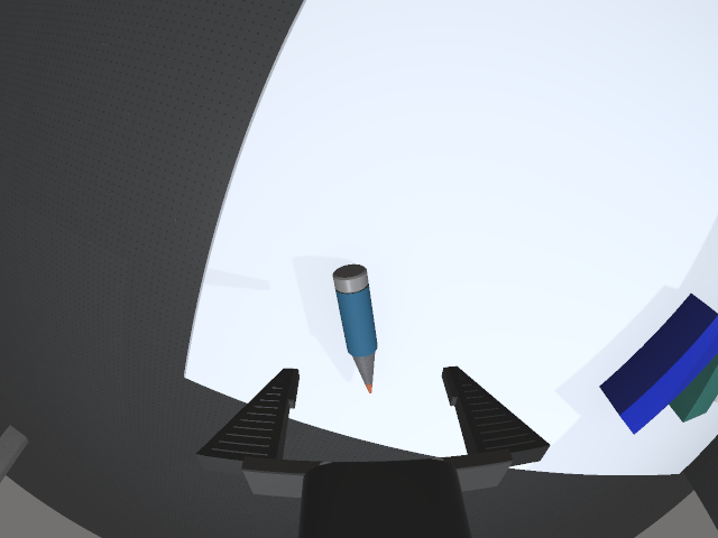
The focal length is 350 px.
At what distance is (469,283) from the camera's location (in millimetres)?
203

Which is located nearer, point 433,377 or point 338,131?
point 338,131

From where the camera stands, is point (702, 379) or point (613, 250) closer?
point (613, 250)

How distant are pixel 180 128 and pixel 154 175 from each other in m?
0.15

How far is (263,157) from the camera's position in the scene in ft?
0.57

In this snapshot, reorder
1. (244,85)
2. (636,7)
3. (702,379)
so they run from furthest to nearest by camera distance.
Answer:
1. (244,85)
2. (702,379)
3. (636,7)

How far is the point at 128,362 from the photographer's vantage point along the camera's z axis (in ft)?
3.54

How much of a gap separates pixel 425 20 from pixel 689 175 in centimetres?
21.8

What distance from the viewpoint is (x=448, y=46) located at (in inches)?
5.82

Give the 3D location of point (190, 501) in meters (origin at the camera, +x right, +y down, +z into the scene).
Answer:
(-0.970, 1.337, 1.525)

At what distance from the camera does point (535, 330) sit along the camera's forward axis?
0.715 feet

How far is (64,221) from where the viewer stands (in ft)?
2.79

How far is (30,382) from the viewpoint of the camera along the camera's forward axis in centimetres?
119.8

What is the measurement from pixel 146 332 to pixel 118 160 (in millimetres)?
570

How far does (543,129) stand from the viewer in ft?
0.54

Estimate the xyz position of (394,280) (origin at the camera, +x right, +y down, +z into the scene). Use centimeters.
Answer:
(2.1, 0.7, 20.2)

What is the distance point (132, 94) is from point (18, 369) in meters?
1.64
